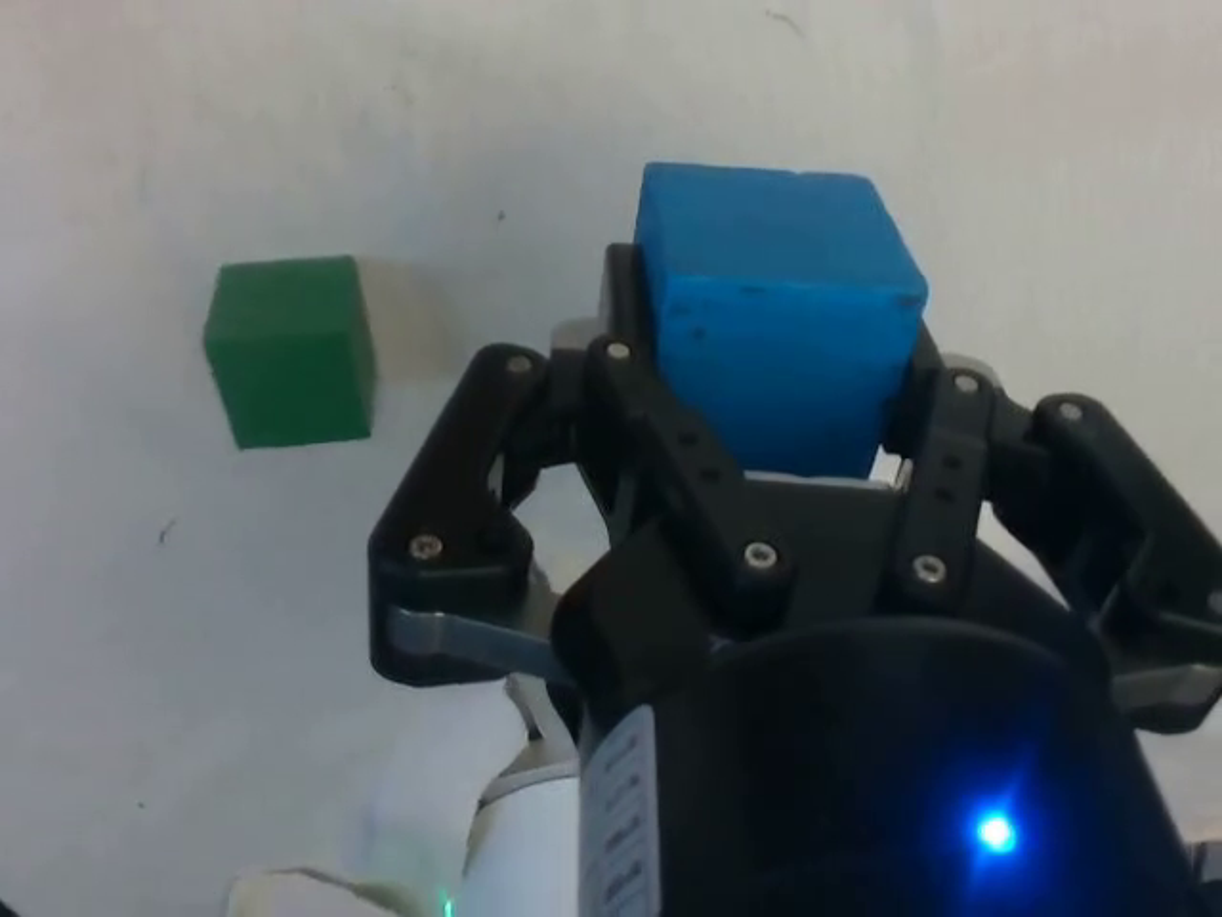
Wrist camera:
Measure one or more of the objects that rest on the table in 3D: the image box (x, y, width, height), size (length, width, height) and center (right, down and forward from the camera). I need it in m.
green cube: [204, 256, 172, 193], [0.052, 0.049, 0.050], [-0.114, -0.042, 0.431] m

